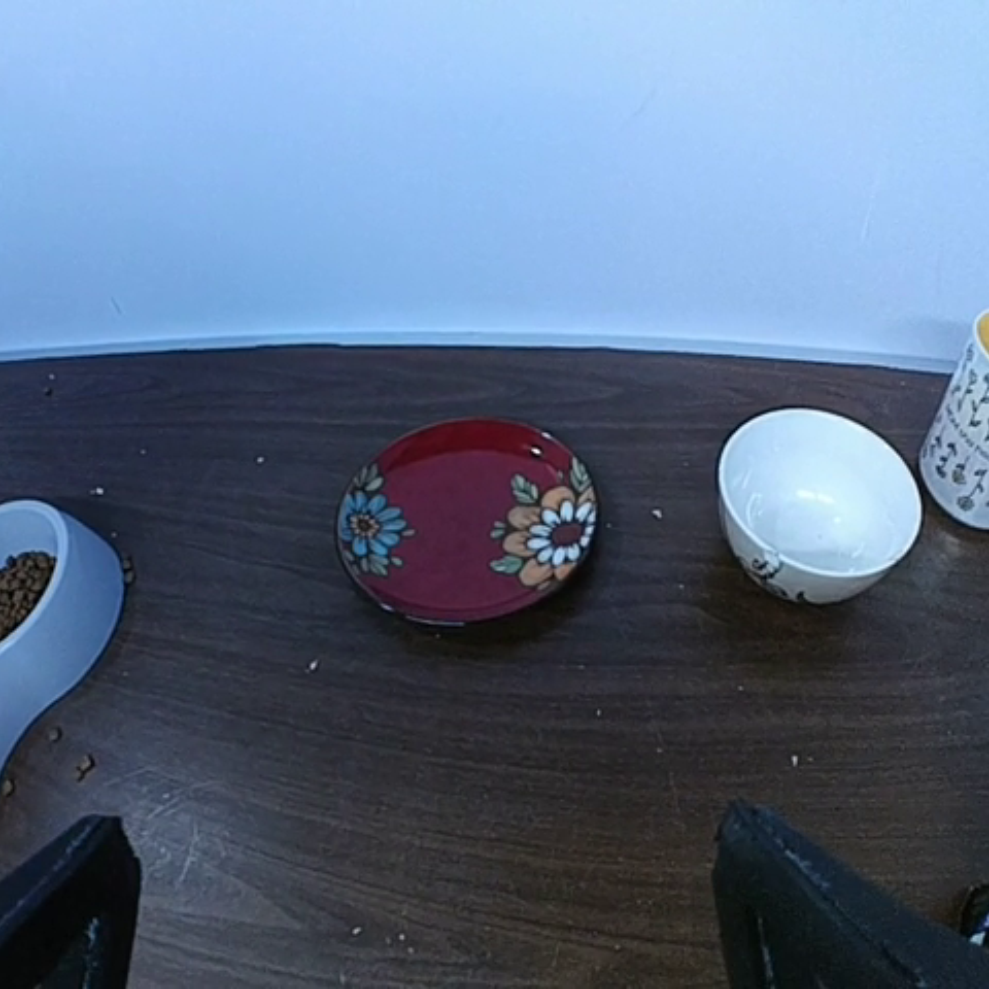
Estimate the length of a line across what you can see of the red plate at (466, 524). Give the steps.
Actual span: about 15.6 cm
Edge pixels: (338, 545), (593, 497)
Span in pixels = sqrt((593 - 338)^2 + (545 - 497)^2) = 259 px
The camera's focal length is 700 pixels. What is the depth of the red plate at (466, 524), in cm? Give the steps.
Depth = focal length * actual span / span in pixels = 700 * 15.6 / 259 = 42.2 cm
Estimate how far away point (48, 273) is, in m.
0.627
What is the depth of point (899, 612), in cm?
33.4
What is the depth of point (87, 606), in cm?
40.8
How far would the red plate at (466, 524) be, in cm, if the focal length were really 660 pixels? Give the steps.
Depth = focal length * actual span / span in pixels = 660 * 15.6 / 259 = 39.8 cm
